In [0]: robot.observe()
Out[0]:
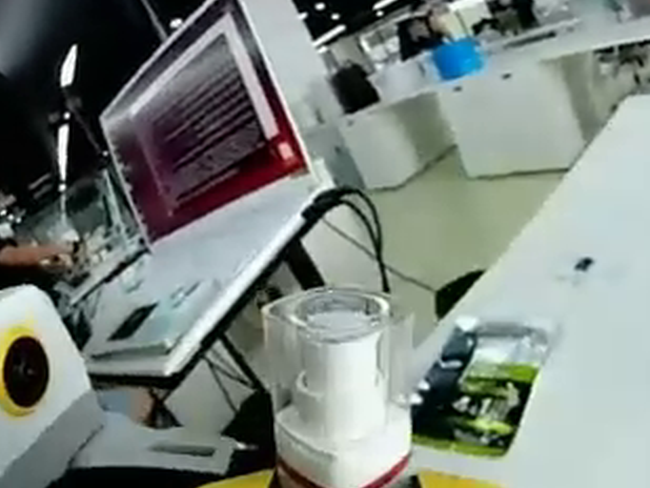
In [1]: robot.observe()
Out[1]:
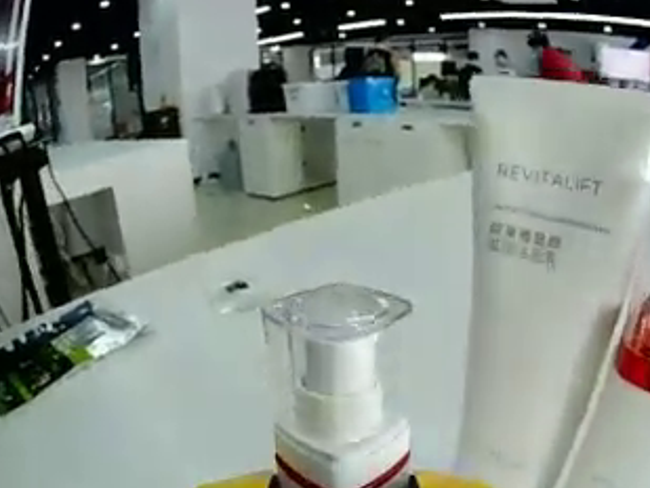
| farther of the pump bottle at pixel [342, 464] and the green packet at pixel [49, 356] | The green packet. |
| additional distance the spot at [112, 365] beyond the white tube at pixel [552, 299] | 20.3 centimetres. |
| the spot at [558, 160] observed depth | 10.5 centimetres. |
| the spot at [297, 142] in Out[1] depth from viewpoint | 374.6 centimetres. |
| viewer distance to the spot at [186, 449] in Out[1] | 23.0 centimetres. |
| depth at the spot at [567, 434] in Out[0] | 26.4 centimetres. |
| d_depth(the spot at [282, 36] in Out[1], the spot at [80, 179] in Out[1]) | 396.7 centimetres. |
